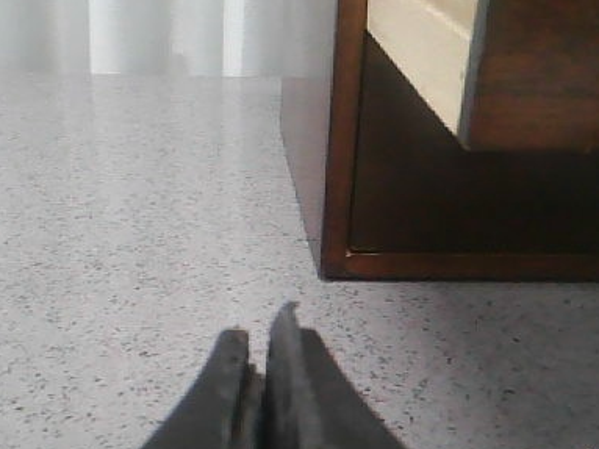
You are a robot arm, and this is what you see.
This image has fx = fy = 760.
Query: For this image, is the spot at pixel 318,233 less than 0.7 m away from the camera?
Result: yes
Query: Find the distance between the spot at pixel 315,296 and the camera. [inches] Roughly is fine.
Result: Somewhere near 13 in.
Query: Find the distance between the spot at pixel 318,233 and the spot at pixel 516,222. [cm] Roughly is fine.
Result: They're about 9 cm apart.
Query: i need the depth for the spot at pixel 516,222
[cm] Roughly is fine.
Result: I'd estimate 35 cm.
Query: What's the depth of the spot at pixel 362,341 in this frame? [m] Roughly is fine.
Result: Approximately 0.31 m.
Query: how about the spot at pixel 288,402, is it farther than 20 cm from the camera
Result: no
